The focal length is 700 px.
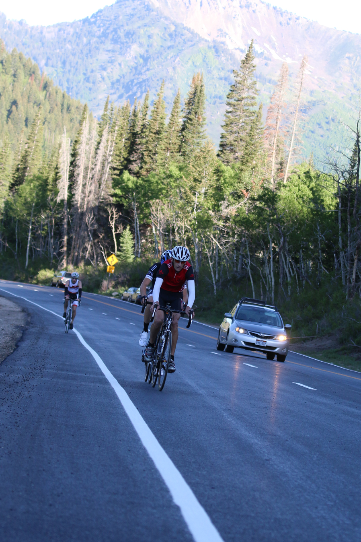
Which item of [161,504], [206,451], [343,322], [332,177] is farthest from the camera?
[332,177]

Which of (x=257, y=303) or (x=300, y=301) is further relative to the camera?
(x=300, y=301)

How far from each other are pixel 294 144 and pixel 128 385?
167 ft

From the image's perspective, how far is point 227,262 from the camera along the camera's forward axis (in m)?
53.1

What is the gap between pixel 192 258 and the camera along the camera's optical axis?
59.1m

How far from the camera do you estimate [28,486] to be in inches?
189

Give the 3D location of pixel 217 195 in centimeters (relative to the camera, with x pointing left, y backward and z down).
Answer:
(-261, -4966, -529)

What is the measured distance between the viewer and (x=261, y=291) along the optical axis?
44043 mm

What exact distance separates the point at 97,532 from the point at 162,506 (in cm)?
72

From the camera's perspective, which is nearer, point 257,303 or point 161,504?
point 161,504

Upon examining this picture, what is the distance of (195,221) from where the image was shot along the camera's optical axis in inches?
1993

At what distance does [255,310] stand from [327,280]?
16.8m

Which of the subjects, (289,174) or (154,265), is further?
(289,174)

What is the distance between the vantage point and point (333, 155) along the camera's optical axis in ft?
128

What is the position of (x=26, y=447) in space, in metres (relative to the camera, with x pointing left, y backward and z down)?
(1.34, -6.01, 1.54)

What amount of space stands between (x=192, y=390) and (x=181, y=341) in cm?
1367

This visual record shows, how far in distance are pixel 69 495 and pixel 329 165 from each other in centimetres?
3230

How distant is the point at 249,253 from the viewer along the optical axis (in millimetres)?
48385

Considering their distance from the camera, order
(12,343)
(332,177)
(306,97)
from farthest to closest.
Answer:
(306,97), (332,177), (12,343)

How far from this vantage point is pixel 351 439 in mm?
7876

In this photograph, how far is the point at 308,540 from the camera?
419cm

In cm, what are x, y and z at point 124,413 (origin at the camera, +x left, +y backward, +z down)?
(66, -814, 167)

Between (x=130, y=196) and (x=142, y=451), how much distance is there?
230 ft
